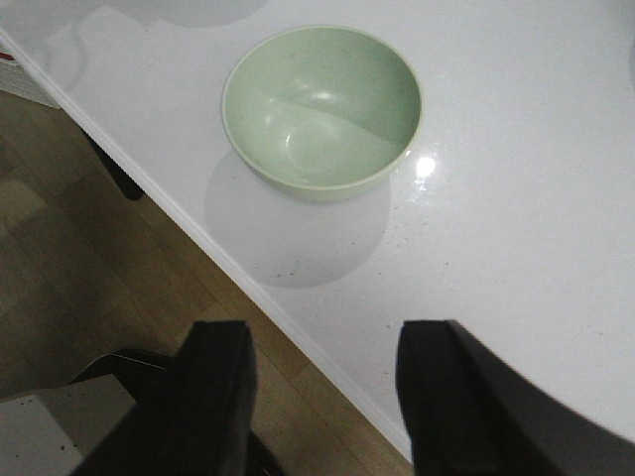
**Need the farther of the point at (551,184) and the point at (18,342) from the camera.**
The point at (18,342)

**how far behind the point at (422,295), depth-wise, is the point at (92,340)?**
Around 29.4 inches

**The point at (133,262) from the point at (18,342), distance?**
Around 11.4 inches

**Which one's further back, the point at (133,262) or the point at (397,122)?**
The point at (133,262)

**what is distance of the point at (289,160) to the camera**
Around 14.3 inches

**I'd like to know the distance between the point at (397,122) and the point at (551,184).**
Around 5.0 inches

